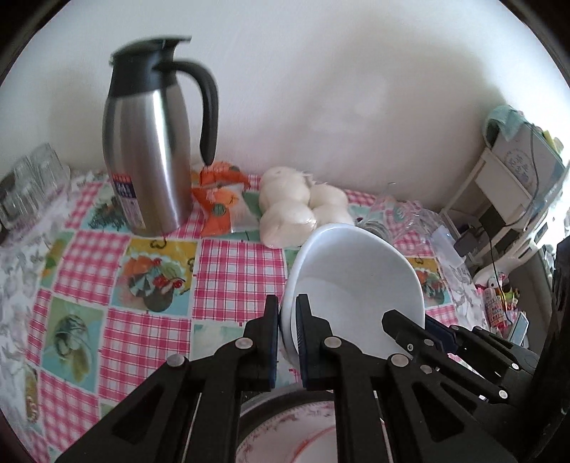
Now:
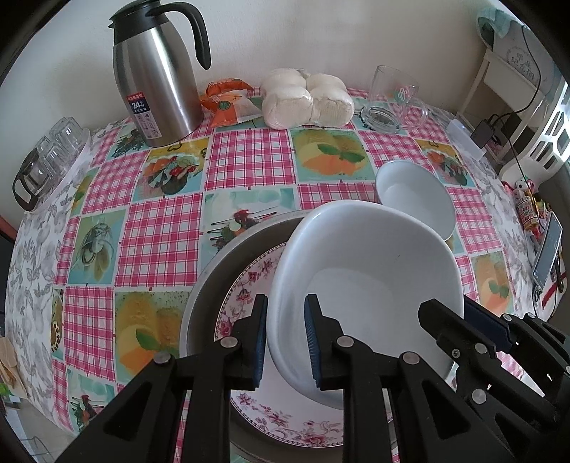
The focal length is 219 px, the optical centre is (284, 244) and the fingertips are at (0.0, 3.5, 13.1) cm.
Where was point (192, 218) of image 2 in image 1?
[180, 348]
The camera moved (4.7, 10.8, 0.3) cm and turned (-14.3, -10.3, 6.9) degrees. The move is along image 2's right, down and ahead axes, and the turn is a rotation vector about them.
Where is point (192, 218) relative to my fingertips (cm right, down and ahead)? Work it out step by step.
In image 1: (180, 348)
Lens distortion: too large to triangulate
Estimated depth ≈ 25.5 cm
Right of the camera ≈ -11.4 cm
Down from the camera ≈ -3.3 cm
Offset = (right, down, depth) - fingertips = (-11.4, -3.3, 25.5) - (0.0, 3.5, 13.1) = (-11.4, -6.8, 12.4) cm
Is that point where the fingertips would close? no
